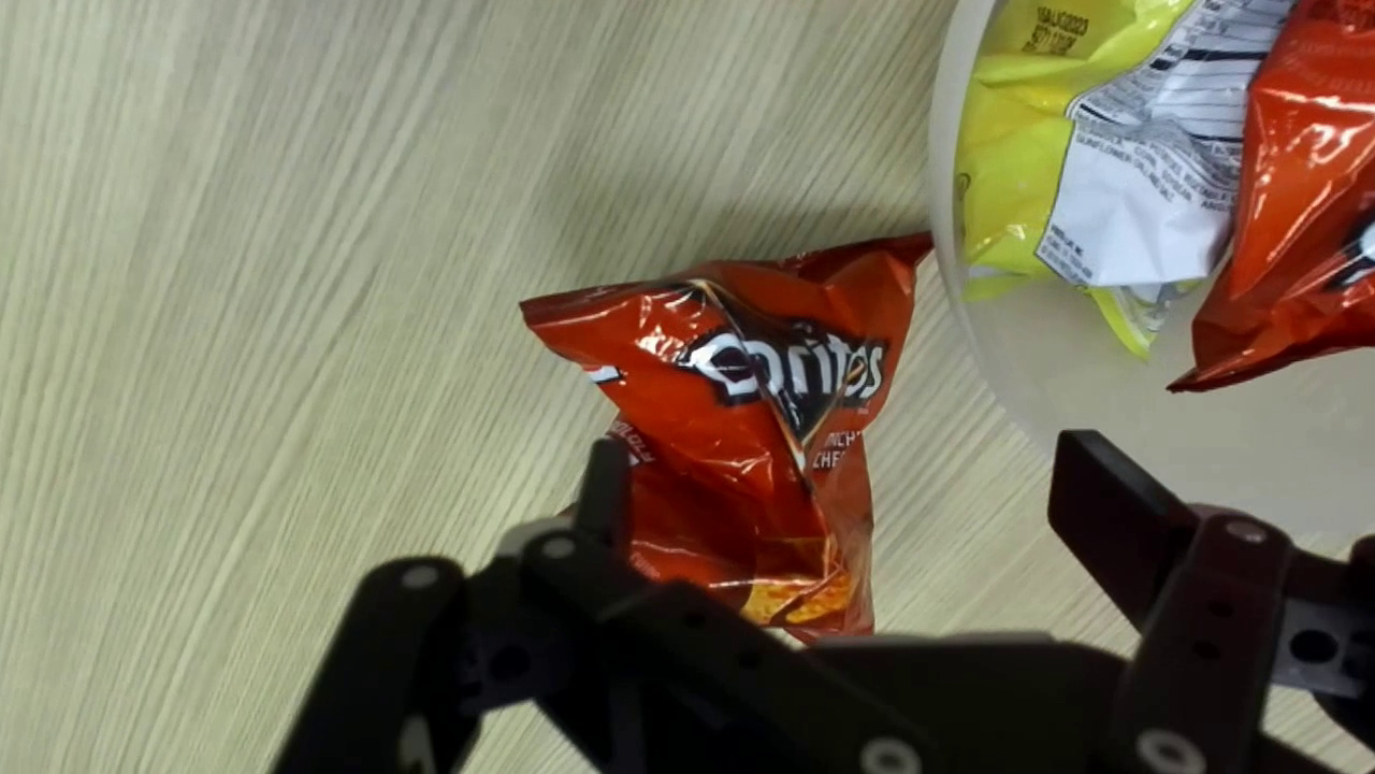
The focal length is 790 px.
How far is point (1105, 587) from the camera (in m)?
0.141
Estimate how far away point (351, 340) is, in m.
0.278
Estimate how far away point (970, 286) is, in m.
0.183
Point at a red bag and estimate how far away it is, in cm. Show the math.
Location: (1311, 204)
Edges: (1271, 52), (1271, 372)
Span in the image = 372 - 52 = 320 px
True span ≈ 7.3 cm
Depth = focal length · true span / span in the image = 790 · 7.3 / 320 = 18.0 cm
